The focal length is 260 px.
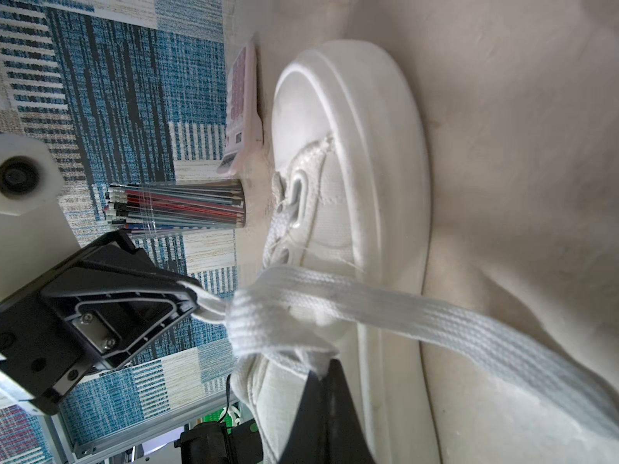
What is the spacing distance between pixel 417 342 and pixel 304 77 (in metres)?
0.129

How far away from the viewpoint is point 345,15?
153 millimetres

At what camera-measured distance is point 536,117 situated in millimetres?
76

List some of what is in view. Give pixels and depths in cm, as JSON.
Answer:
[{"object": "pink calculator", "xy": [241, 108], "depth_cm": 31.1}]

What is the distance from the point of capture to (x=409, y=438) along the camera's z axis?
0.395ft

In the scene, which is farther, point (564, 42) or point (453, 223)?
point (453, 223)

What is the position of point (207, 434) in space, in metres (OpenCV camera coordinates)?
(-0.165, 0.311, 0.443)

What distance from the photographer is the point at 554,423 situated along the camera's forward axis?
0.083 metres

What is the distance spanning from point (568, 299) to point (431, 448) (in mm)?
98

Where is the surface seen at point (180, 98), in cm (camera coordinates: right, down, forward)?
(-24.8, -24.2, 51.9)

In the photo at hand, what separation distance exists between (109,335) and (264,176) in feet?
0.727

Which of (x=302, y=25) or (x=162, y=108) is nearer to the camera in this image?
(x=302, y=25)

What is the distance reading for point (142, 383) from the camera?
69.8 cm

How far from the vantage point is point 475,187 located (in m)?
0.096

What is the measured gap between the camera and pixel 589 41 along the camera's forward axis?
0.063 m

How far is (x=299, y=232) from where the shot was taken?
11.5 centimetres

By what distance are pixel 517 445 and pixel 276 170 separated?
0.504 feet
